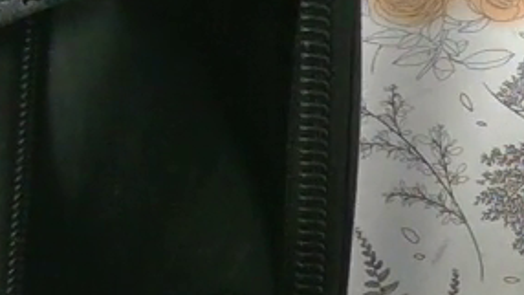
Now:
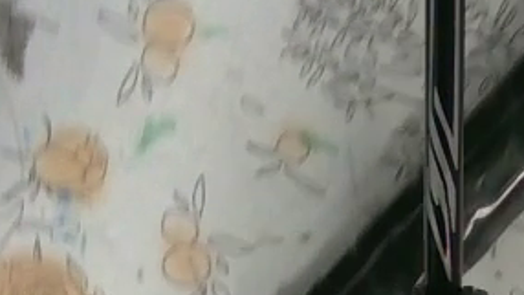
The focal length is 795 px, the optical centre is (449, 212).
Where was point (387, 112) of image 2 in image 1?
out of view
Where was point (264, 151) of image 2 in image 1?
out of view
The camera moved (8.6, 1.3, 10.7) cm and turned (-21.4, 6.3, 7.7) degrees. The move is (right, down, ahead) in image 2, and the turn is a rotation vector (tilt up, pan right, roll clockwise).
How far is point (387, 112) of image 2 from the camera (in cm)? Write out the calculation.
In image 1: out of view, so can't triangulate
Depth by eye ≈ 19.8 cm
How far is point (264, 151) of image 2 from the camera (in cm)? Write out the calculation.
In image 1: out of view, so can't triangulate
Depth by eye ≈ 20.0 cm
